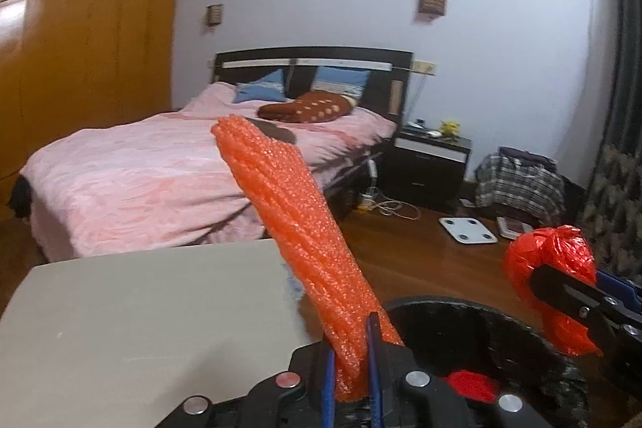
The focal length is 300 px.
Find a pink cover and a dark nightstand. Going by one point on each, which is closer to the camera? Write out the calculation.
Pink cover: at (152, 182), depth ≈ 68.1 cm
Dark nightstand: at (423, 171), depth ≈ 185.0 cm
Comparison: 68.1 < 185.0
Answer: pink cover
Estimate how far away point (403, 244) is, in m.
1.549
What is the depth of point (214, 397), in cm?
27.3
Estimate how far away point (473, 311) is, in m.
0.432
